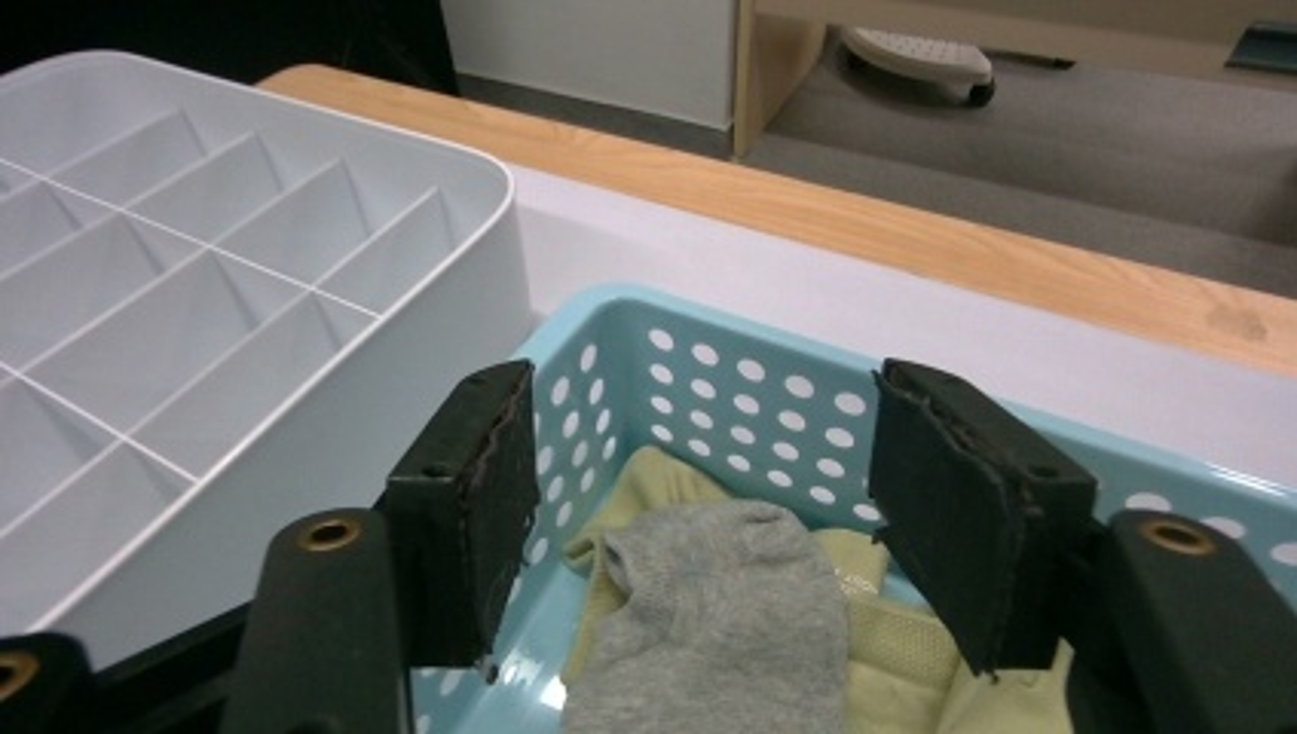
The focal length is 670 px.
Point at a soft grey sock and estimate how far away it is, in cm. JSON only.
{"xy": [717, 656], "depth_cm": 18.3}
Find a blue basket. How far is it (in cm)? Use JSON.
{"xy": [665, 374], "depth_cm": 21.9}
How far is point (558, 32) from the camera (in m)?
1.504
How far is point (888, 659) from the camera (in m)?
0.187
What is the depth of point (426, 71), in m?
1.471
